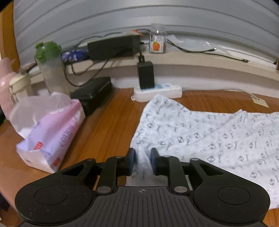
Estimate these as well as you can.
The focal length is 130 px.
| grip width for the black adapter located at <146, 75> | 0.038 m |
| closer to camera (the pink tissue pack located at <52, 132> vs the wooden table located at <108, 122>) | the pink tissue pack |
